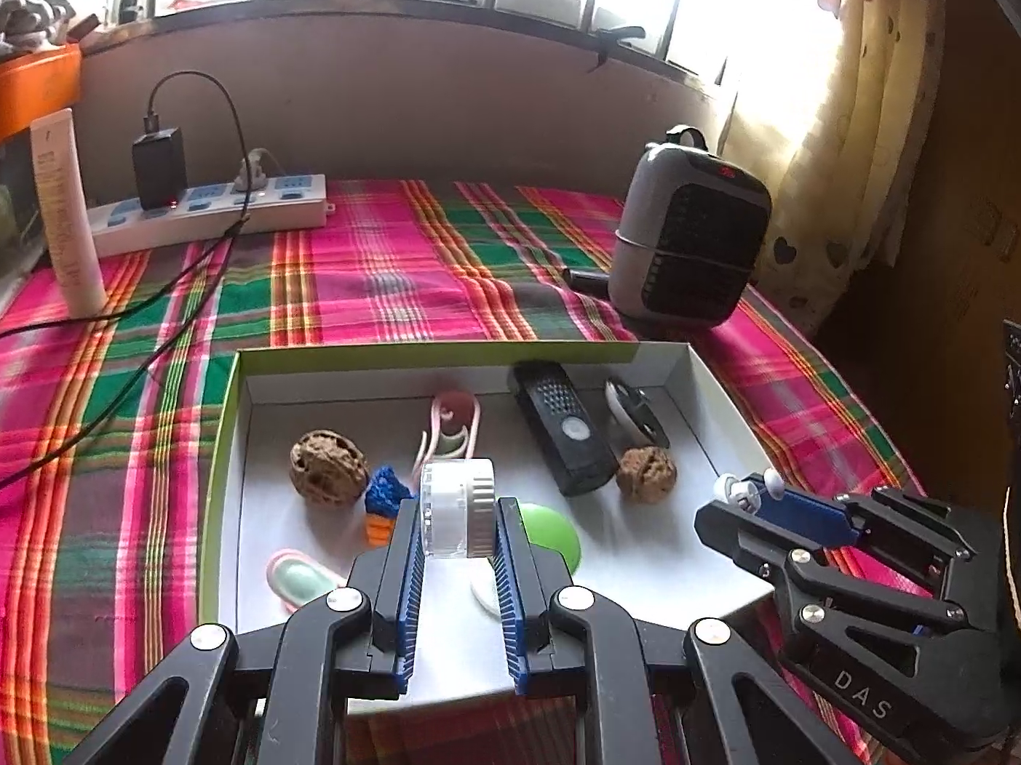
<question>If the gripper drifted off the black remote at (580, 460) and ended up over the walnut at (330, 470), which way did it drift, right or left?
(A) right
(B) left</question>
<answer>(B)</answer>
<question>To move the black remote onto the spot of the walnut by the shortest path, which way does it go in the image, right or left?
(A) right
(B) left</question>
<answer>(B)</answer>
